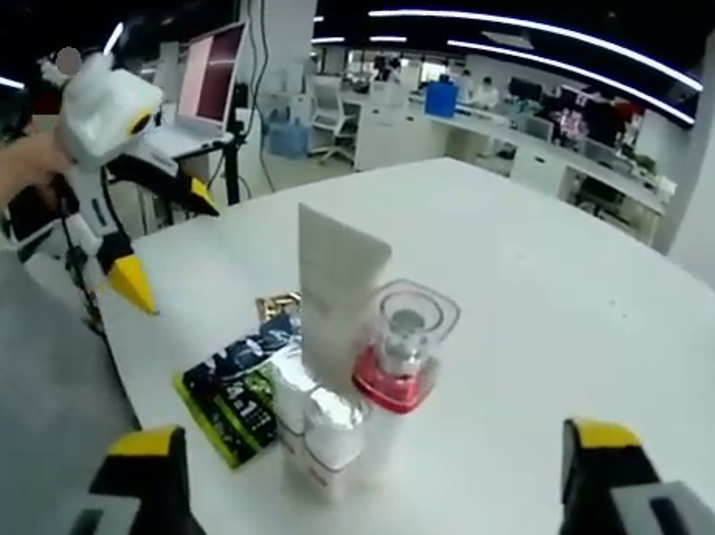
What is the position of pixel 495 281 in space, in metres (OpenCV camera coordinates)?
(0.208, 0.020, 0.462)

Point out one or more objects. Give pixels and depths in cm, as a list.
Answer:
- tall white tube (334, 296): 16.4 cm
- red collar (399, 363): 13.9 cm

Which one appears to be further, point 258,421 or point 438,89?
point 438,89

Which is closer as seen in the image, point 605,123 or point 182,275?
point 182,275

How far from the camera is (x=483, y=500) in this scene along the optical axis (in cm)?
19.4

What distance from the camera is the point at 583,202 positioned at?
2.537m

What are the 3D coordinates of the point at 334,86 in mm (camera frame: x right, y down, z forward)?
(-265, -1924, 3071)

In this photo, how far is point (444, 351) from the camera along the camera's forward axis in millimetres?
336

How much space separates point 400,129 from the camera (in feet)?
8.736

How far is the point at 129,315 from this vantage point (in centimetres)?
33.2

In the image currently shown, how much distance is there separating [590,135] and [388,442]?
434.9cm

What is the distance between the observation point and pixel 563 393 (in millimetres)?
285

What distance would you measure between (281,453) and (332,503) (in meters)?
0.058

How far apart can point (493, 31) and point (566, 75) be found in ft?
4.396

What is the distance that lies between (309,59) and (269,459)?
14.035ft

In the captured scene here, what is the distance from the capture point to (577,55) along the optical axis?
336.4 cm

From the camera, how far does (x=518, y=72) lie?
13.223 feet

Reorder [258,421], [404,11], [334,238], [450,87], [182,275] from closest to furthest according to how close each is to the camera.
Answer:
[334,238] < [258,421] < [182,275] < [450,87] < [404,11]
